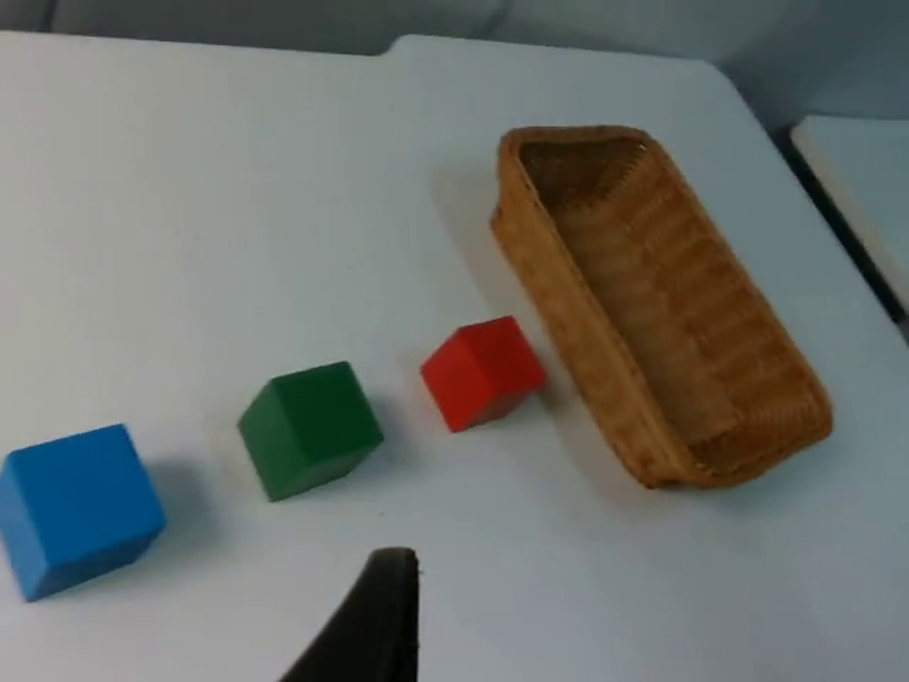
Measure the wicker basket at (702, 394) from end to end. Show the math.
Actual size ≈ 29.9 cm
Endpoints: (526, 130), (756, 475)
Apparent size = sqrt((756 - 526)^2 + (475 - 130)^2) = 415 px
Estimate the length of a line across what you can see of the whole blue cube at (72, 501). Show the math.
Actual size ≈ 6.2 cm
Endpoints: (49, 442), (100, 572)
Apparent size = sqrt((100 - 49)^2 + (572 - 442)^2) = 140 px
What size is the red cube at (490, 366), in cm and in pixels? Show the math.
Actual size ≈ 6.9 cm
Endpoints: (434, 397), (529, 346)
Apparent size = sqrt((529 - 434)^2 + (397 - 346)^2) = 108 px
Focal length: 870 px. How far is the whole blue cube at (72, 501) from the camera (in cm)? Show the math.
Distance = focal length * actual size / apparent size = 870 * 6.2 / 140 = 38.5 cm
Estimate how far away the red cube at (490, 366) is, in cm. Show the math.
Distance = focal length * actual size / apparent size = 870 * 6.9 / 108 = 55.6 cm
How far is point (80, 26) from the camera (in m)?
0.624
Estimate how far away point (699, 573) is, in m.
0.598
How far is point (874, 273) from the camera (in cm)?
106.4
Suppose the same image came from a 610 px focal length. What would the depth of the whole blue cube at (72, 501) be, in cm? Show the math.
Distance = focal length * actual size / apparent size = 610 * 6.2 / 140 = 27.0 cm
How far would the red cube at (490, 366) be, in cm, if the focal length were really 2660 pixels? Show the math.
Distance = focal length * actual size / apparent size = 2660 * 6.9 / 108 = 169.9 cm
